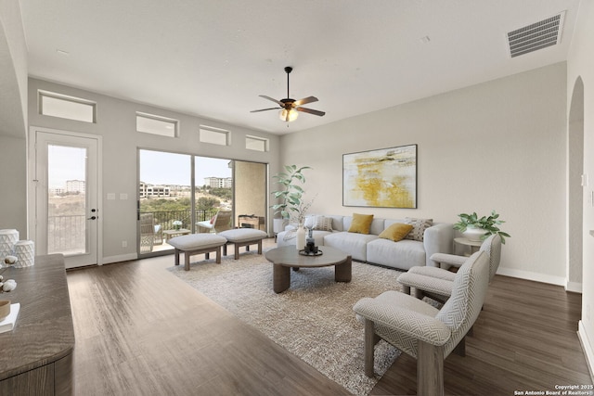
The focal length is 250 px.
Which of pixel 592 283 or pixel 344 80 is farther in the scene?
pixel 344 80

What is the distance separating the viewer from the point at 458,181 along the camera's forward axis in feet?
14.0

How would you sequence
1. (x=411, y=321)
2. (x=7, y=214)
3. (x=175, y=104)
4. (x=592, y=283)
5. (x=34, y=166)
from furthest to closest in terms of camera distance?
(x=175, y=104)
(x=34, y=166)
(x=7, y=214)
(x=592, y=283)
(x=411, y=321)

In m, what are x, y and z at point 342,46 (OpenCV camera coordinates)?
(0.54, -1.82, 3.00)

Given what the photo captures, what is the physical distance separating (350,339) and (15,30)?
3.47 metres

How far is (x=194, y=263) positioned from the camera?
449cm

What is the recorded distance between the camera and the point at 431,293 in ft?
7.68

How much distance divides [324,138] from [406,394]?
18.1 feet

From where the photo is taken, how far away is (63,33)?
2.78m

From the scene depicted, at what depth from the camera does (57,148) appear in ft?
13.5

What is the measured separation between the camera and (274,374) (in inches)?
69.7

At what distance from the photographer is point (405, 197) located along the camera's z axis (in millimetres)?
4863

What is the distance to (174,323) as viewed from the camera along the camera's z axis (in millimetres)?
2465

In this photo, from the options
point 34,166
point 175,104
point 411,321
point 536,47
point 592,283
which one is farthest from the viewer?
point 175,104

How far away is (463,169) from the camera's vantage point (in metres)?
4.21

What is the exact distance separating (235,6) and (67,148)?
12.8ft

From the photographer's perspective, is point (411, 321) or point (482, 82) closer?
point (411, 321)

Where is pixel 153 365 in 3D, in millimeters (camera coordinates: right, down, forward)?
(-1067, 1250, 1860)

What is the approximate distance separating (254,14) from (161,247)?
474cm

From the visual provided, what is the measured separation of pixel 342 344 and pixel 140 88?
15.7ft

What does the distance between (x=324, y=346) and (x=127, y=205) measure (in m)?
4.53

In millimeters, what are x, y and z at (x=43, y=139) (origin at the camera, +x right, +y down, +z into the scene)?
(-4023, -927, 3963)

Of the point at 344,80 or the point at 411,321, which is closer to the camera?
the point at 411,321
